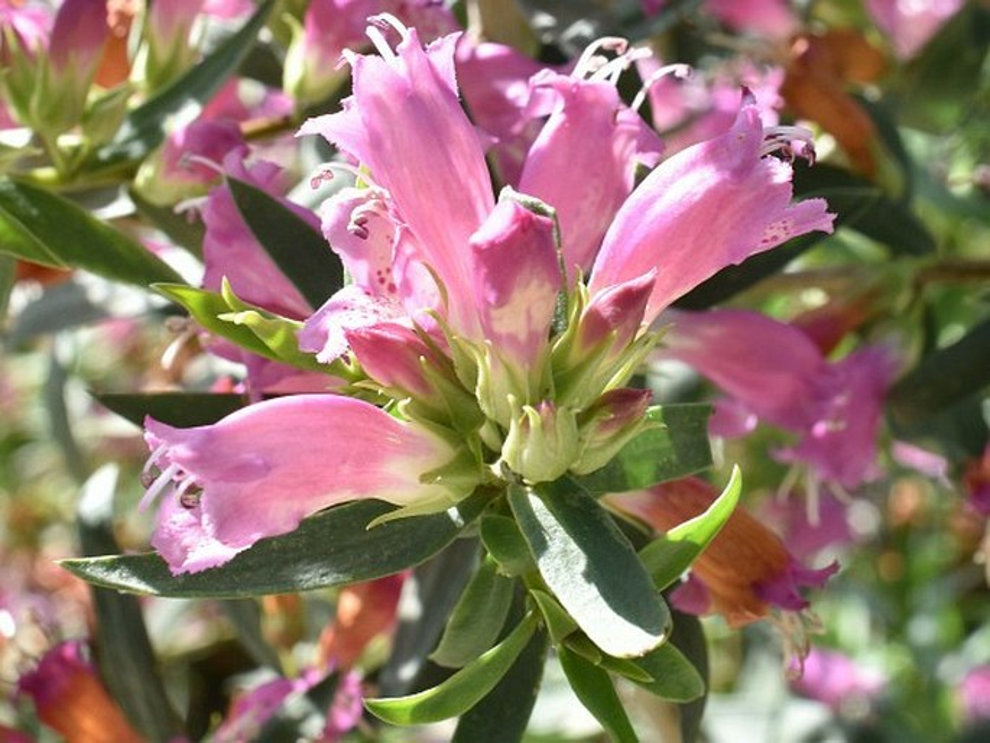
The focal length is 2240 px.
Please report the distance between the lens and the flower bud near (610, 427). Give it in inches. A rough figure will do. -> That's 7 inches.
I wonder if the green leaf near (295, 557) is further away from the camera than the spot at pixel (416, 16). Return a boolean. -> False
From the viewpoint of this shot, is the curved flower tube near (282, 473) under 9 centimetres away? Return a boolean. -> False
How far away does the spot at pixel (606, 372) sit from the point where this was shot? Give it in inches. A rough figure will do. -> Somewhere near 7 inches.
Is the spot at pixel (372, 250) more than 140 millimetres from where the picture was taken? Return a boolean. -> True
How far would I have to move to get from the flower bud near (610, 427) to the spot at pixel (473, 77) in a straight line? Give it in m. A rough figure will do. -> Roughly 0.06 metres in a straight line.
